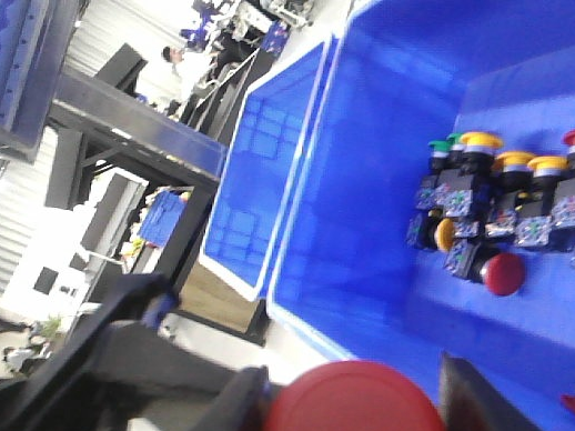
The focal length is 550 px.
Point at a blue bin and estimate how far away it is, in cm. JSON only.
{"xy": [274, 127], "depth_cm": 99.5}
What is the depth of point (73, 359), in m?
0.171
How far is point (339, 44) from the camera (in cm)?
57.6
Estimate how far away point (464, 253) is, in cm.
51.2
